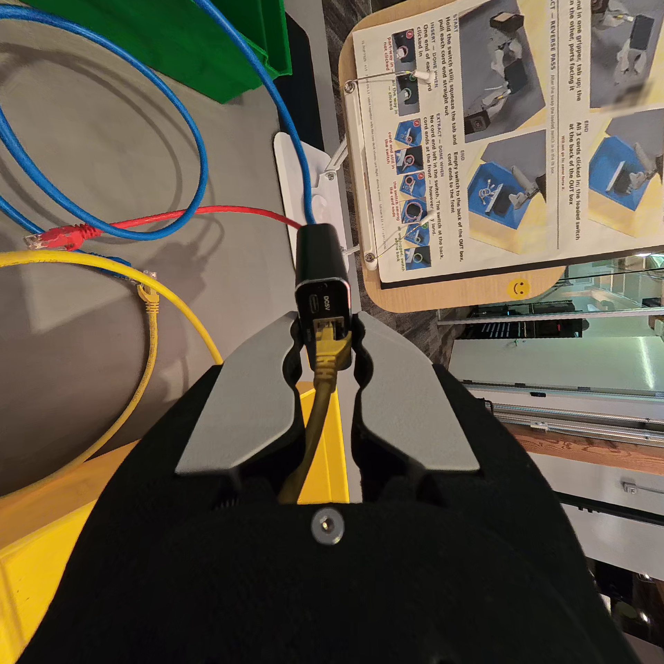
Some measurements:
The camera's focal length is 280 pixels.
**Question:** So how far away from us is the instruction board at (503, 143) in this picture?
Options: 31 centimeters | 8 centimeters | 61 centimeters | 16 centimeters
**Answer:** 31 centimeters

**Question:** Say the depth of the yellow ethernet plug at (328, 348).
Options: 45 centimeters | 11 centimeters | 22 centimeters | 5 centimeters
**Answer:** 11 centimeters

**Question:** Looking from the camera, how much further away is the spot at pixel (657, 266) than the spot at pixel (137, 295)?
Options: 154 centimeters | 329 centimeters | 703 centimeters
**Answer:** 329 centimeters

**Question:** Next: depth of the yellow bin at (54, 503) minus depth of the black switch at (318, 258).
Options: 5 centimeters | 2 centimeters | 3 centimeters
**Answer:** 5 centimeters

